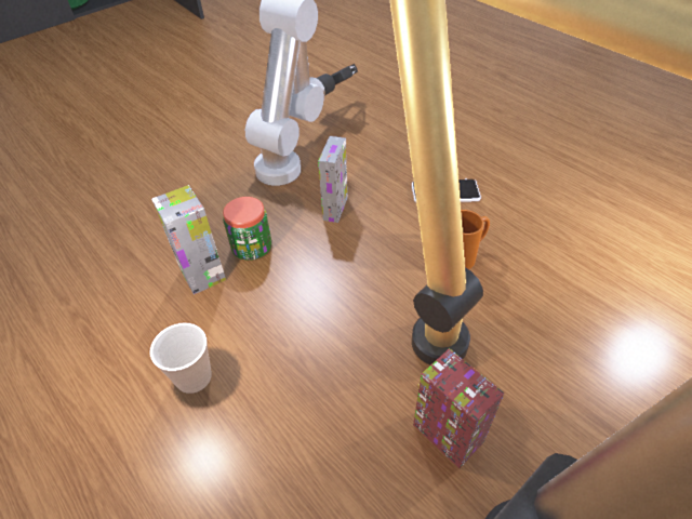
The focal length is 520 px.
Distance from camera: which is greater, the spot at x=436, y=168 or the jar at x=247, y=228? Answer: the jar at x=247, y=228
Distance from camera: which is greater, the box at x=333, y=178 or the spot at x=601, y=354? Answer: the box at x=333, y=178
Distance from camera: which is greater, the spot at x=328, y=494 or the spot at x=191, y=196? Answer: the spot at x=191, y=196
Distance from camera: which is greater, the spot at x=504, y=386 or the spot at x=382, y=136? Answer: the spot at x=382, y=136
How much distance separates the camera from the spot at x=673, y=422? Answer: 0.347 metres
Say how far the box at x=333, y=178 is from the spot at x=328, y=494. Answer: 0.599 metres
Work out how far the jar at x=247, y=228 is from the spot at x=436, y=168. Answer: 0.483 metres
